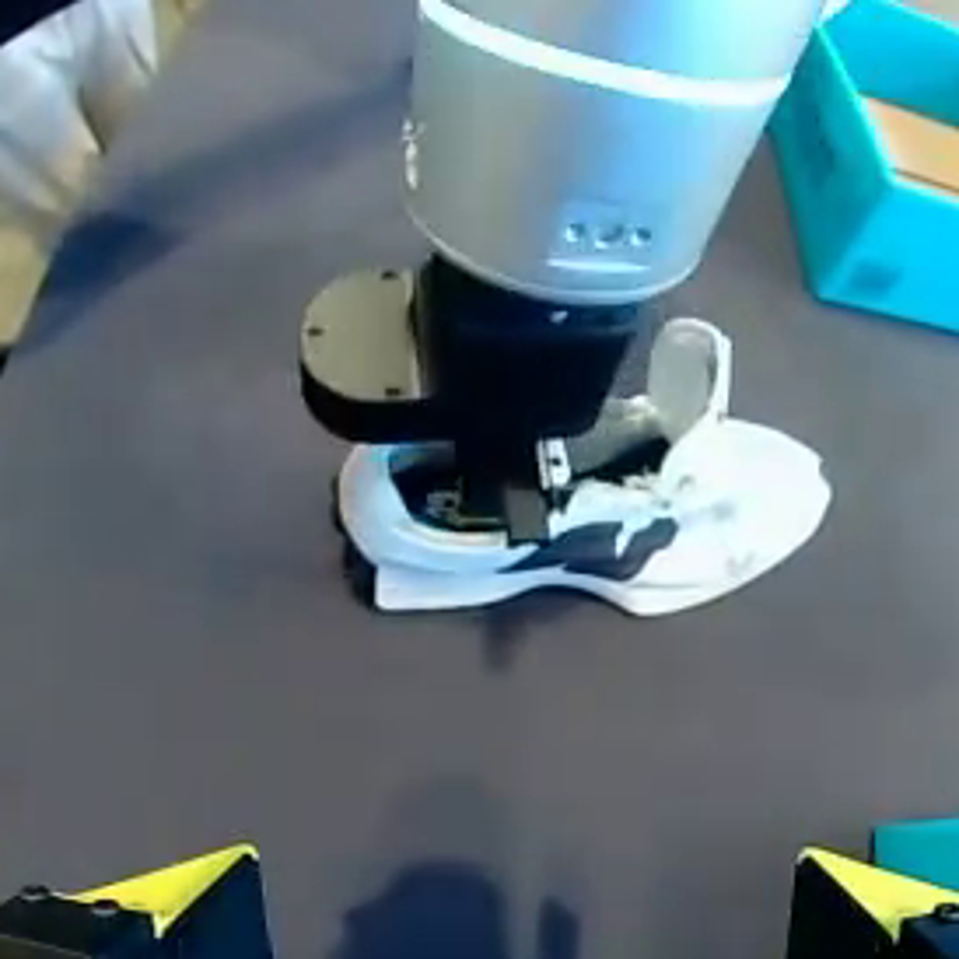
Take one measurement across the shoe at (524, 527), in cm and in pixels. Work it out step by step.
Physical span ~ 25.6 cm
Endpoints: (365, 592), (768, 430)
Apparent span = sqrt((768 - 365)**2 + (592 - 430)**2) = 434 px
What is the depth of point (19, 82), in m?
0.619
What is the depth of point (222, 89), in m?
0.563
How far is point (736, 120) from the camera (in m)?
0.144
